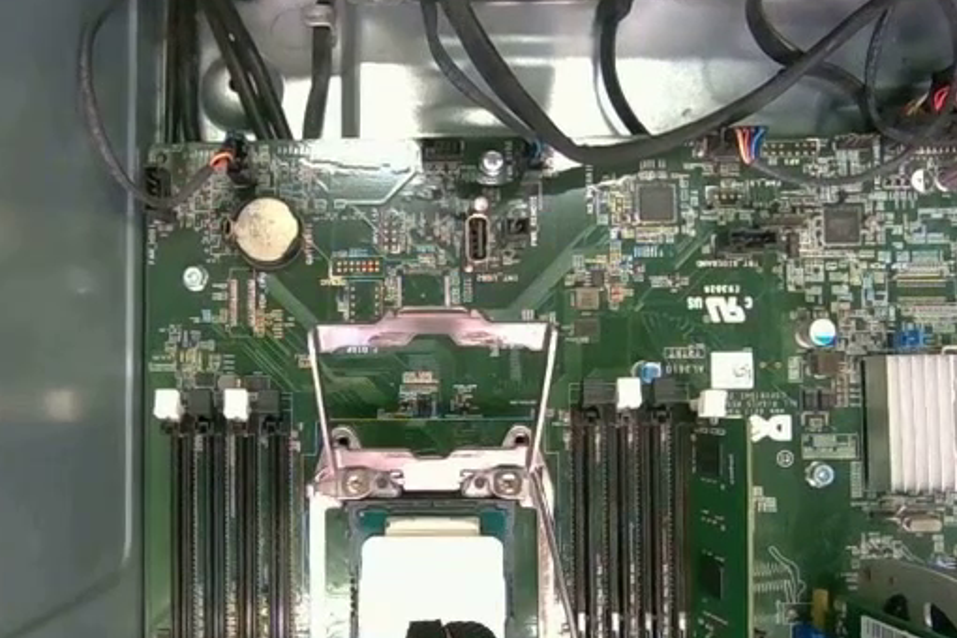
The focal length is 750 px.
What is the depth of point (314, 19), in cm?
25.1
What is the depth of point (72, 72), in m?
0.194
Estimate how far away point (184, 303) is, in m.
0.237
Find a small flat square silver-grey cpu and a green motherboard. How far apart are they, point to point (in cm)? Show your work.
Small flat square silver-grey cpu: at (432, 597), depth ≈ 22.3 cm
Green motherboard: at (685, 267), depth ≈ 23.3 cm
Difference across the image ≈ 12.8 cm
Depth difference = 23.3 - 22.3 = 1.0 cm
Total distance = √(difference across the image² + depth difference²) = √(12.8² + 1.0²) = 12.8 cm
